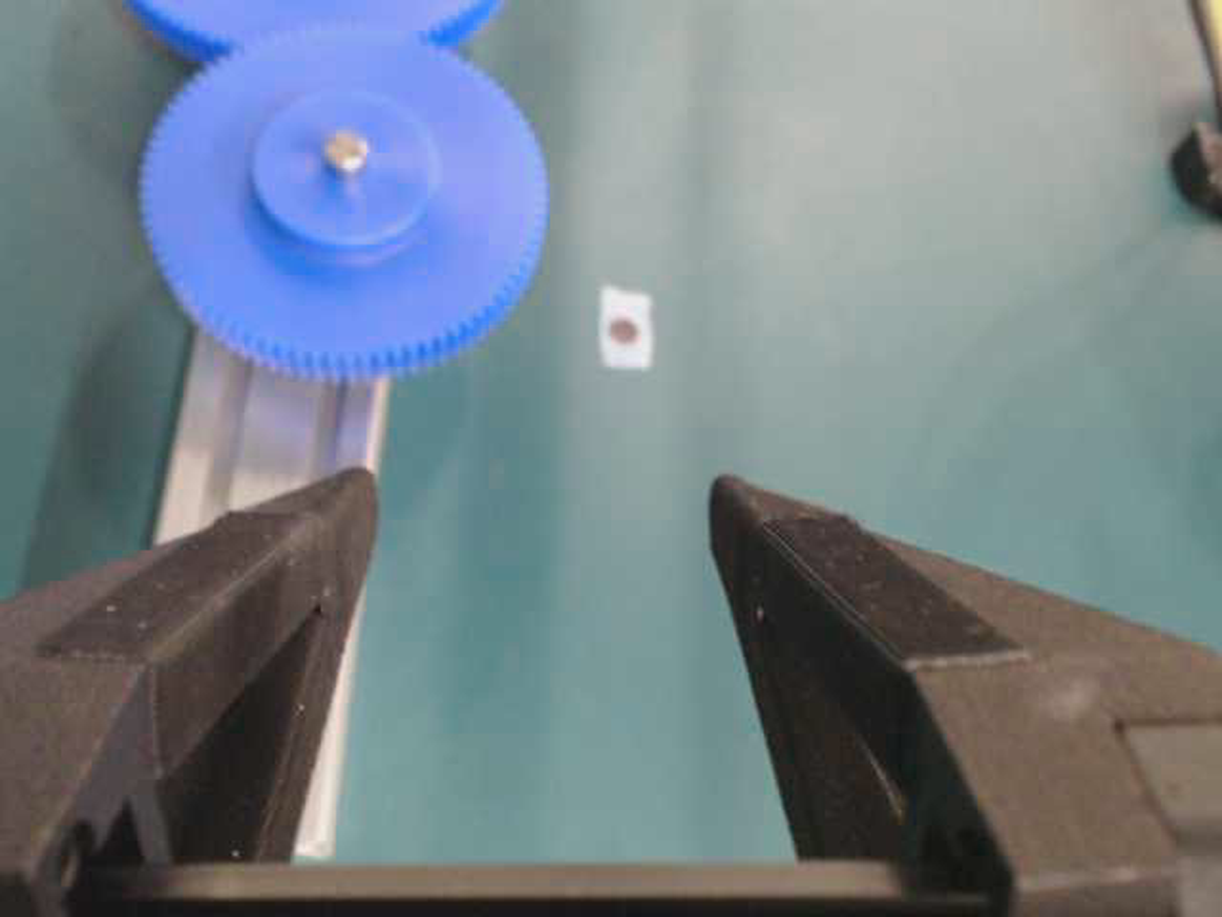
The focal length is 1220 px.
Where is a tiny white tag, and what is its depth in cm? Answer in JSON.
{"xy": [625, 316], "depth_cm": 44.7}
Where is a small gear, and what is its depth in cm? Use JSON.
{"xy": [201, 29], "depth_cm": 41.1}
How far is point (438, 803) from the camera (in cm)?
36.5
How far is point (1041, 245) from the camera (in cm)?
49.1
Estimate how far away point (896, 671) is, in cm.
9.3
